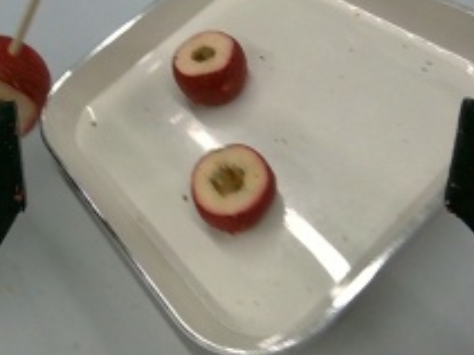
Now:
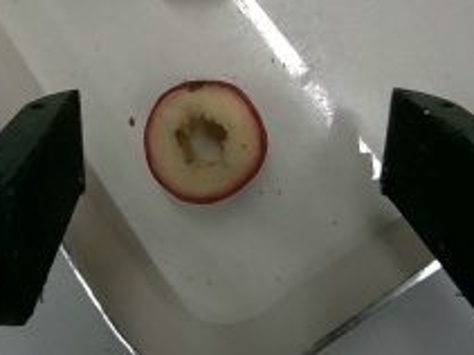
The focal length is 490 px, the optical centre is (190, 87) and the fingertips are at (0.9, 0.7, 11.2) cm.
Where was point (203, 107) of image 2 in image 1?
[227, 159]
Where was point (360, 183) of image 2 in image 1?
[357, 207]
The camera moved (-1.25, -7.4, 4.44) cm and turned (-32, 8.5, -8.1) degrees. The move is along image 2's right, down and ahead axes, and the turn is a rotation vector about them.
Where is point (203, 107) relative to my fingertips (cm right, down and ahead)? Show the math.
Match in image 1: (227, 159)
Lens distortion: small
With the camera's turn undone = (227, 159) rotated by (32, -8.5, 8.1) degrees = (162, -128)
Shift in y = -128 − 107 = -235 px
Pixels from centre = -128 − 87 = -215 px
Depth = (focal length × move down − pixels from centre × move ahead) ÷ shift = (490 × (-7.4) − (-215) × 4.44) ÷ (-235) = (-3626 − (-954.6)) ÷ (-235) = -2671.4 ÷ (-235) = 11.4 cm
Right of the camera = (x − centre x) × depth ÷ focal length = (203 − 190) × 11.4 ÷ 490 = 0.3 cm
Down from the camera = (y − centre y) × depth ÷ focal length = (107 − 87) × 11.4 ÷ 490 = 0.5 cm
Offset = (right, down, depth) − fingertips = (0.3, 0.5, 11.4) − (0.9, 0.7, 11.2) = (-0.6, -0.2, 0.2) cm
Between the fingers? yes
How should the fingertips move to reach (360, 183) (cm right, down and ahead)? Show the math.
Match in image 1: (357, 207)
Lens distortion: small
With the camera's turn undone = (357, 207) rotated by (32, -8.5, 8.1) degrees = (281, -56)
Shift in y = -56 − 183 = -239 px
Pixels from centre = -56 − 87 = -143 px
Depth = (focal length × move down − pixels from centre × move ahead) ÷ shift = (490 × (-7.4) − (-143) × 4.44) ÷ (-239) = (-3626 − (-634.92)) ÷ (-239) = -2991.08 ÷ (-239) = 12.5 cm
Right of the camera = (x − centre x) × depth ÷ focal length = (360 − 190) × 12.5 ÷ 490 = 4.3 cm
Down from the camera = (y − centre y) × depth ÷ focal length = (183 − 87) × 12.5 ÷ 490 = 2.4 cm
Offset = (right, down, depth) − fingertips = (4.3, 2.4, 12.5) − (0.9, 0.7, 11.2) = (3.4, 1.7, 1.3) cm
Between the fingers? no
